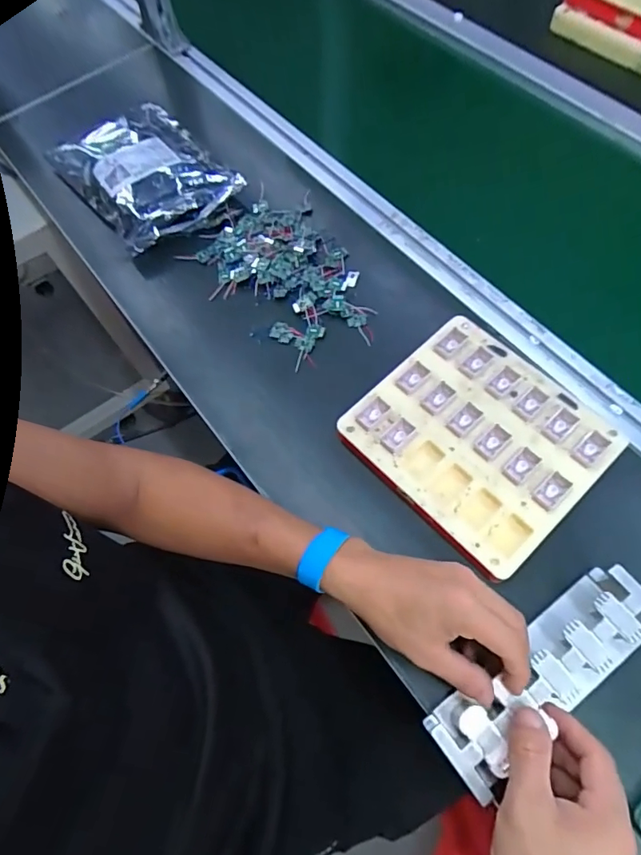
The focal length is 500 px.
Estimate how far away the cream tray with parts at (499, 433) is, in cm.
45.9
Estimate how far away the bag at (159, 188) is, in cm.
64.8
